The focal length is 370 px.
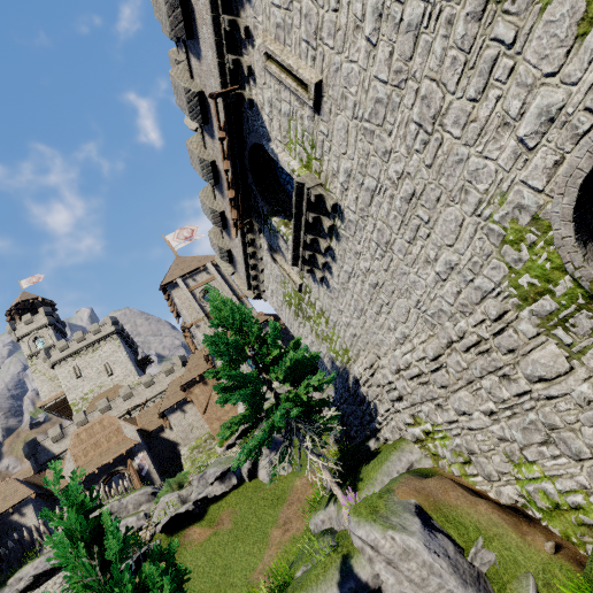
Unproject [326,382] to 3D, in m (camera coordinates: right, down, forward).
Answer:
(1.15, 3.11, 13.46)

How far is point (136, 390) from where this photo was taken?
5280cm

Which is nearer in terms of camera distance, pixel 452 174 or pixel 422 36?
pixel 422 36

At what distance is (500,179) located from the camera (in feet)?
19.4

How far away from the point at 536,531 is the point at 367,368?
269 inches

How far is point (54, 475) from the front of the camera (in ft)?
18.1

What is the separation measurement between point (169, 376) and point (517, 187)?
5443cm

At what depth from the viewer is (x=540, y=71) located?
4.68 meters

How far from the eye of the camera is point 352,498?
10.4 metres

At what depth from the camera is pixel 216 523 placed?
19.9 m

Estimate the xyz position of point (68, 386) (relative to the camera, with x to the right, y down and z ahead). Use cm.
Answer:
(-3441, 1359, 5826)

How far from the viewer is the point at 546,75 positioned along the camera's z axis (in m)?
4.65

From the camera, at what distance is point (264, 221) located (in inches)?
619

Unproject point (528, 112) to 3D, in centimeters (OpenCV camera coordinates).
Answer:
(334, -266, 505)

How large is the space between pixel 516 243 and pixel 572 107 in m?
2.28

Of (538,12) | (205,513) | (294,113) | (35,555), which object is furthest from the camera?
(35,555)

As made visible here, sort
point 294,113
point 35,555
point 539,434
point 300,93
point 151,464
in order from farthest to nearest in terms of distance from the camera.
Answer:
point 151,464 → point 35,555 → point 294,113 → point 300,93 → point 539,434

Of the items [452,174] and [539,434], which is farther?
[539,434]

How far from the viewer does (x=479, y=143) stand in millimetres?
5898

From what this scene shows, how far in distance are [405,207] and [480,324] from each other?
3.08m

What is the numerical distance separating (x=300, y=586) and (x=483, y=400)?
617 cm

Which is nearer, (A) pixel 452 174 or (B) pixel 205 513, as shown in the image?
(A) pixel 452 174

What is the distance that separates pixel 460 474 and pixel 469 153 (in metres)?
8.41
